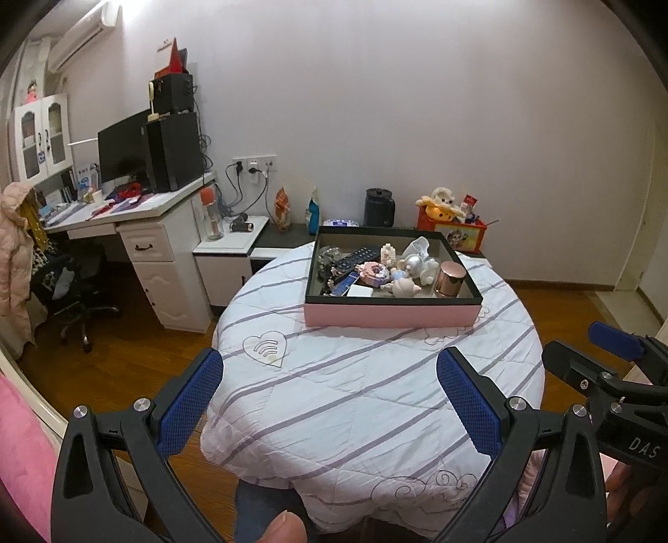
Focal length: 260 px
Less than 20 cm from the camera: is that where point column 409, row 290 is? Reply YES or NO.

NO

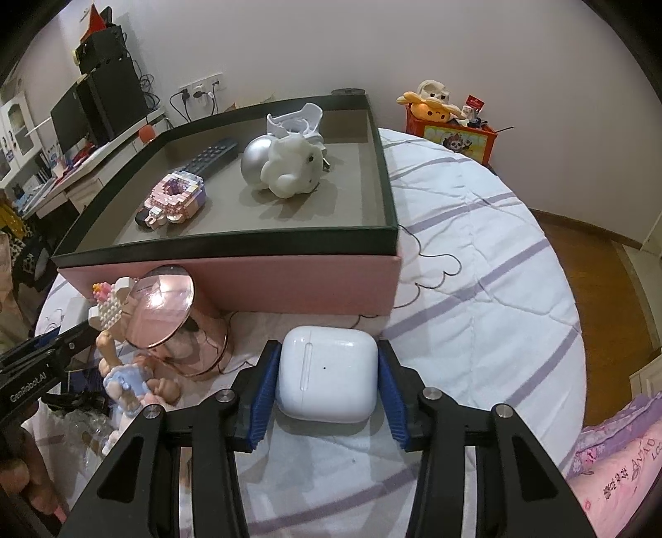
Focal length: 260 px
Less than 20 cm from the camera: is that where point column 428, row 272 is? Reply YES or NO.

YES

